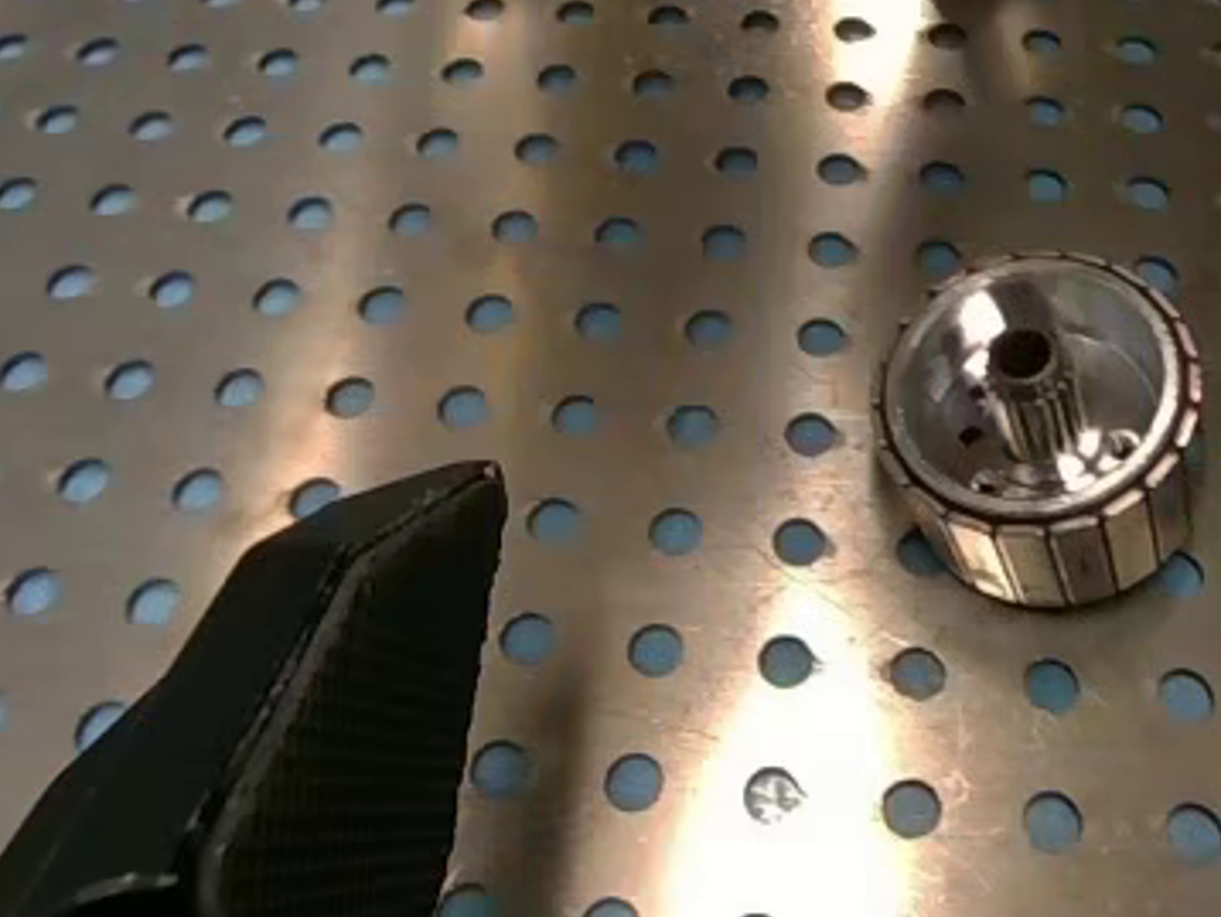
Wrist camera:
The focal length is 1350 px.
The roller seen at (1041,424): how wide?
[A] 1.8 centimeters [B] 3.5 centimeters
B
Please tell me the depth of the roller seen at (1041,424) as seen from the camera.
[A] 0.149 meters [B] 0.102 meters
A
